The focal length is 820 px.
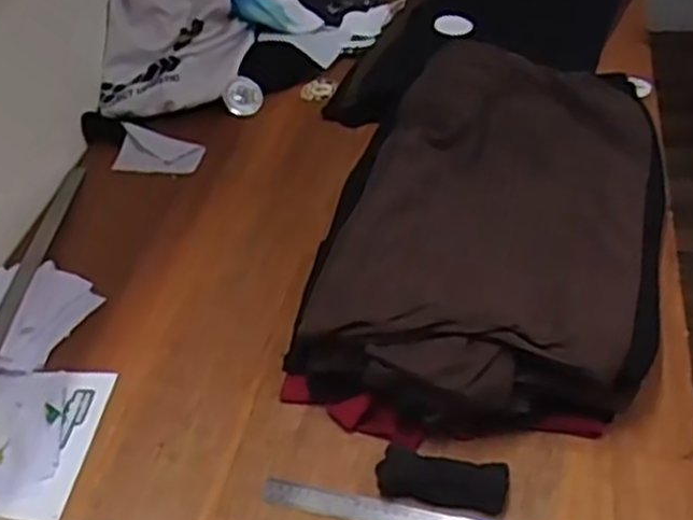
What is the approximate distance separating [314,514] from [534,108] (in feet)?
1.88

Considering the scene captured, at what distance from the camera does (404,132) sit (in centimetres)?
108.9

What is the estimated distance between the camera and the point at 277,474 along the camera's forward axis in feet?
2.77

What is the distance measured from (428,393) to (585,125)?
453mm

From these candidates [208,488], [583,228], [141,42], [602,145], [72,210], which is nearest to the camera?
[208,488]

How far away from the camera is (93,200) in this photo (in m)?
1.25

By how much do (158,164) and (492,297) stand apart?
2.065ft

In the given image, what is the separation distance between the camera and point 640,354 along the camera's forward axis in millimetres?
846

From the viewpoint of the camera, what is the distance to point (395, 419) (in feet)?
2.81

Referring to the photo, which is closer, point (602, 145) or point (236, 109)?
point (602, 145)

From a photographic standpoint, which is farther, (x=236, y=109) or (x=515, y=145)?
(x=236, y=109)

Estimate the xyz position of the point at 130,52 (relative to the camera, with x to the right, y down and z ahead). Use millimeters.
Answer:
(-356, -343, 1363)

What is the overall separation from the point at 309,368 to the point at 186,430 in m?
0.15

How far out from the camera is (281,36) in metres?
1.38

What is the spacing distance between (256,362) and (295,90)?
0.55 m

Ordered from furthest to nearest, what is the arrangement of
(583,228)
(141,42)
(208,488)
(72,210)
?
(141,42), (72,210), (583,228), (208,488)

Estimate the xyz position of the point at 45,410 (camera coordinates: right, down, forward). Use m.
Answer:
(-0.342, 0.171, 0.943)

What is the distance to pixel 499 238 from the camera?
93.3 centimetres

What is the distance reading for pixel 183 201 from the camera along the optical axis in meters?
1.25

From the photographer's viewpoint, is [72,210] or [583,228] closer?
[583,228]

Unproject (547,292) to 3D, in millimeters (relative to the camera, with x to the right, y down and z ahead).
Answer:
(217, 35, 883)

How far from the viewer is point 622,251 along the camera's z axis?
0.94 metres

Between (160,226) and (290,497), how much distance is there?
54.1 centimetres
